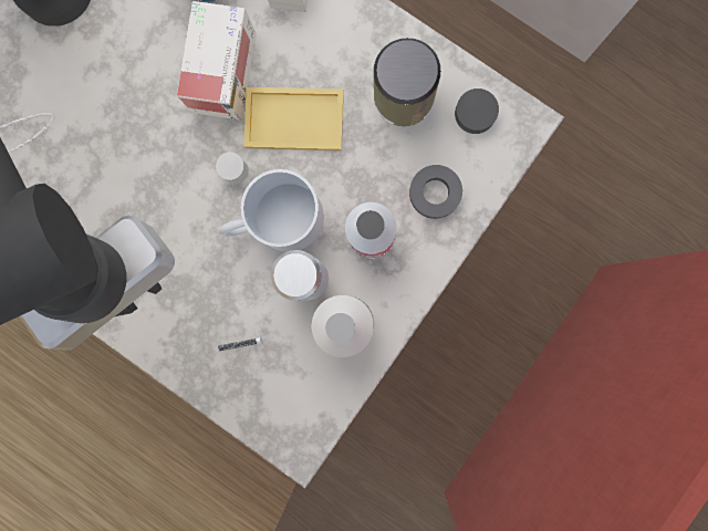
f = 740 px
**What is the Euclidean distance between the can at (405, 81) and the spot at (456, 40)?**
33.1 inches.

**What's the extra depth of the spot at (564, 11) beyond the bottle at (371, 229)?**
25.4 inches.

**Work out how far the cap at (476, 111) is from the camera's viewpoint.**
35.1 inches.

**What depth would a depth sensor at the camera report for the can at (405, 81)?**
31.7 inches.

